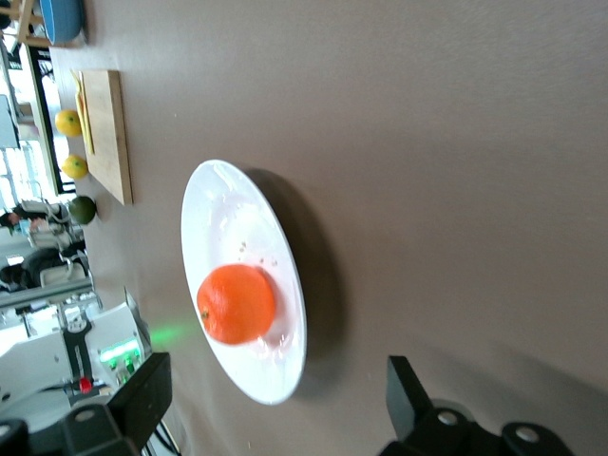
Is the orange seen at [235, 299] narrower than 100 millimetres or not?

Yes.

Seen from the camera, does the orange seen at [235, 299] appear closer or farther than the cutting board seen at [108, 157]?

Closer.

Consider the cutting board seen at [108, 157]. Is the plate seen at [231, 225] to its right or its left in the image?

Right.

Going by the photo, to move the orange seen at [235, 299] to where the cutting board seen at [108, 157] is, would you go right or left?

Left.

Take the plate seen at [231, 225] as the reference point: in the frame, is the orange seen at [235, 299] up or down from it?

Down.

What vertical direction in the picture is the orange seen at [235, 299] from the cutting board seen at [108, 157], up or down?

Down.

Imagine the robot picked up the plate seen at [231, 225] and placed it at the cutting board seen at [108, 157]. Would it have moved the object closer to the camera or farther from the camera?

Farther.

